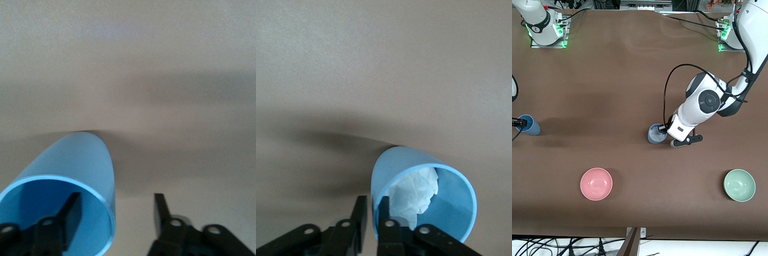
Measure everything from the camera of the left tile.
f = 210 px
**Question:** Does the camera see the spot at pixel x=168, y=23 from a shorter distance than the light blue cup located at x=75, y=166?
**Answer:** Nope.

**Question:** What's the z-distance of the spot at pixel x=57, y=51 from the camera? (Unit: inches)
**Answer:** Around 7.6 in.

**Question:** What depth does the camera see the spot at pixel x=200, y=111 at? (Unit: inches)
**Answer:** Around 8.5 in.

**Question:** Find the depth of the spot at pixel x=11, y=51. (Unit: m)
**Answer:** Around 0.192 m.

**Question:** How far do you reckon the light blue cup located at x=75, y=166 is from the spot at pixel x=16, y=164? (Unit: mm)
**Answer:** Around 134 mm.

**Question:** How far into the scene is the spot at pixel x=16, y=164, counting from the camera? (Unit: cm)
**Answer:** Around 23.3 cm.

